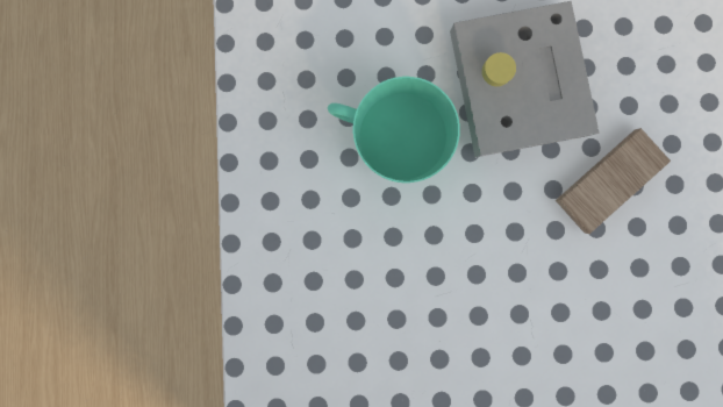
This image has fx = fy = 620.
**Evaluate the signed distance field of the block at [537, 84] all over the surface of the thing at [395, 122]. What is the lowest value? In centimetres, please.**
2.1 cm

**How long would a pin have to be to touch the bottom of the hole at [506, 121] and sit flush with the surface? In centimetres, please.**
2.0 cm

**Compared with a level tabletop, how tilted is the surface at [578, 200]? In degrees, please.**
0°

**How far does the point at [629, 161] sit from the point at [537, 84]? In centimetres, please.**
12.1 cm

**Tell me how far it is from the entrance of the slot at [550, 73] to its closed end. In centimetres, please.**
0.4 cm

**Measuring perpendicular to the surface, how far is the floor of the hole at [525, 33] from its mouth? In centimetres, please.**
2.2 cm

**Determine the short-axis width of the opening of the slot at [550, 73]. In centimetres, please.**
1.2 cm

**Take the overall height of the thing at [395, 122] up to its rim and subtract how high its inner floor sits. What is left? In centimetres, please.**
7.0 cm

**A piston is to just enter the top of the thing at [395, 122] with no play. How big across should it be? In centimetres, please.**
9.3 cm

